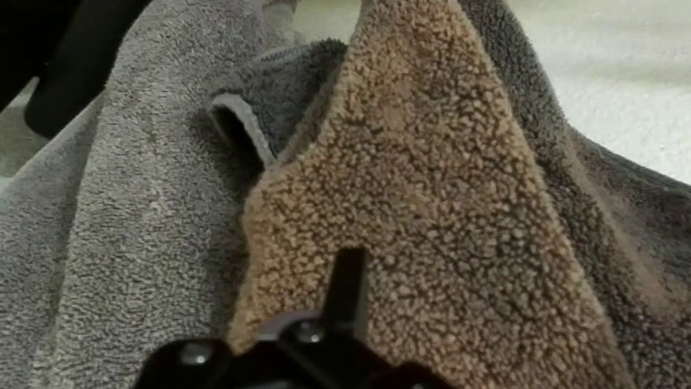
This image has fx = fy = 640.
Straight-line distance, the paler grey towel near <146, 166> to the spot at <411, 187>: 15.2 centimeters.
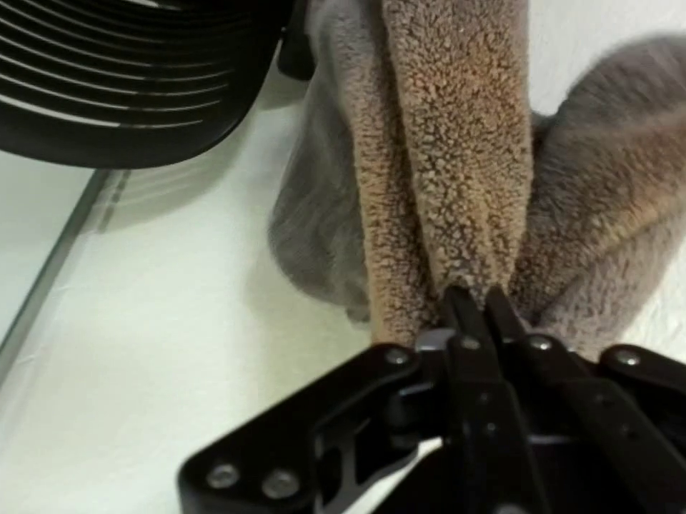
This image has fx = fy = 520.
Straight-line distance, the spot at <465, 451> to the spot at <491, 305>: 7.4 centimeters.
